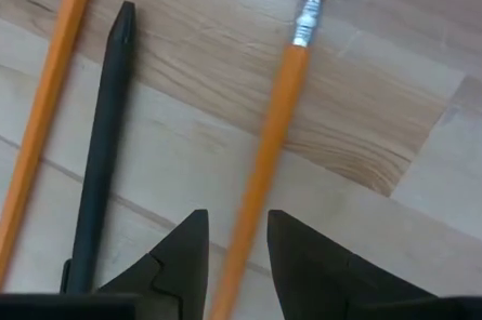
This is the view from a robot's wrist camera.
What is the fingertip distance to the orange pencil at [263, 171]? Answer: 2 cm
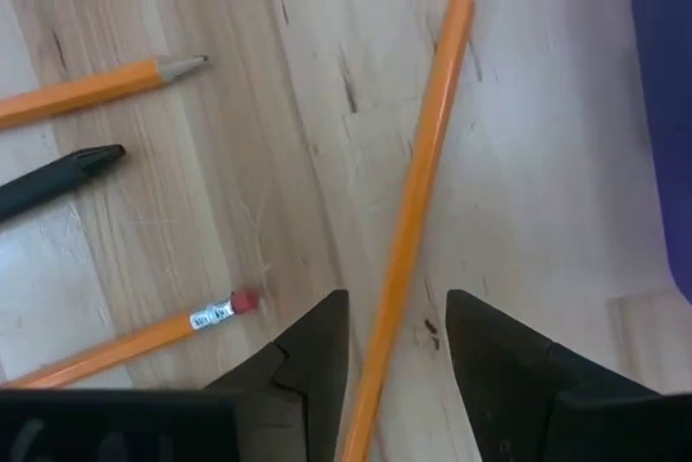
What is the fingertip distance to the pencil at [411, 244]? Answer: 2 cm
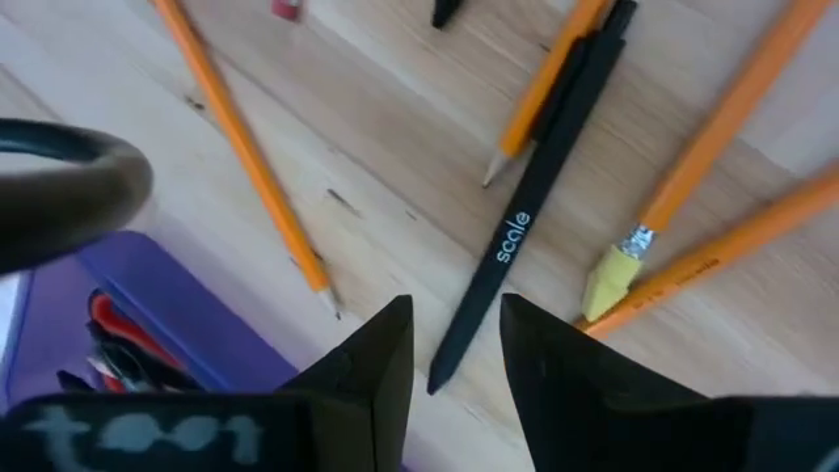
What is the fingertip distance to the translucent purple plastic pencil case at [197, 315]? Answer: 13 cm
